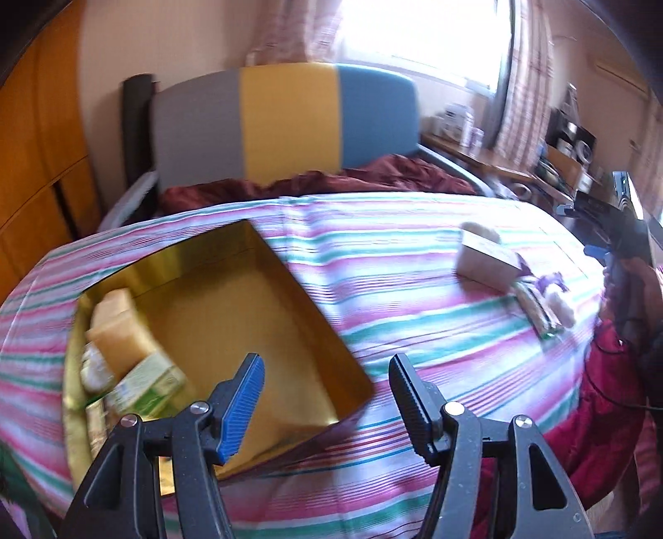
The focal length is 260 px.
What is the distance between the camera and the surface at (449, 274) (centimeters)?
33.9 cm.
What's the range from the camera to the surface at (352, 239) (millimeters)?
380 mm.
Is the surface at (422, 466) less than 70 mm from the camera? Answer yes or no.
No.
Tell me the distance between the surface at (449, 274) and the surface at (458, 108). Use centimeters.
125.3 cm.
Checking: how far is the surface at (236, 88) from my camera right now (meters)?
0.686 m.
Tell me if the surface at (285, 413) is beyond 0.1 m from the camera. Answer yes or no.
Yes.
